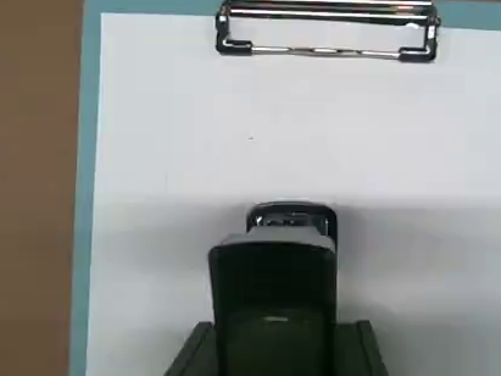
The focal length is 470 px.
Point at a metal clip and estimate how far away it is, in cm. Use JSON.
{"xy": [326, 5], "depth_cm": 20.4}
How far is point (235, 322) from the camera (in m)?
0.119
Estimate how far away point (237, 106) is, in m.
0.209
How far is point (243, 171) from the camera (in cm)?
21.0
